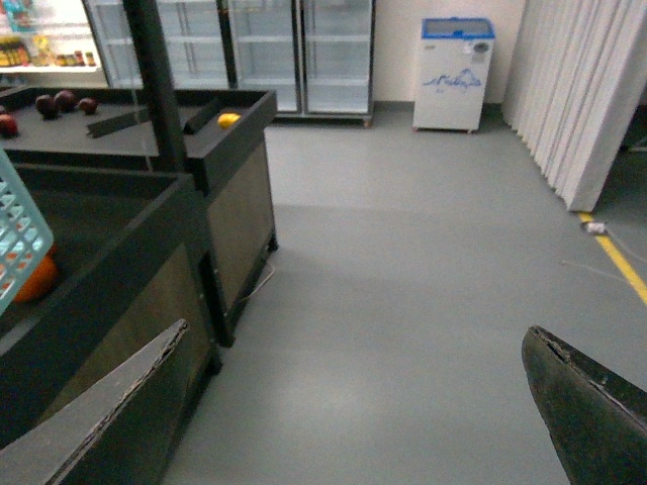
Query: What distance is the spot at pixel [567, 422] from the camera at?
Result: 83 mm.
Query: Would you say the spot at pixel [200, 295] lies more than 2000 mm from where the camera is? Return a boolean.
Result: False
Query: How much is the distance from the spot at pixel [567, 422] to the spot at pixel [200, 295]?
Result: 985 mm.
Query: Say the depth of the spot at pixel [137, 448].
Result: 76 mm.
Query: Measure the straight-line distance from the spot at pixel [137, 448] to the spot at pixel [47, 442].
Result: 18 mm.
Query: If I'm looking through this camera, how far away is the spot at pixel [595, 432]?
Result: 76 mm.
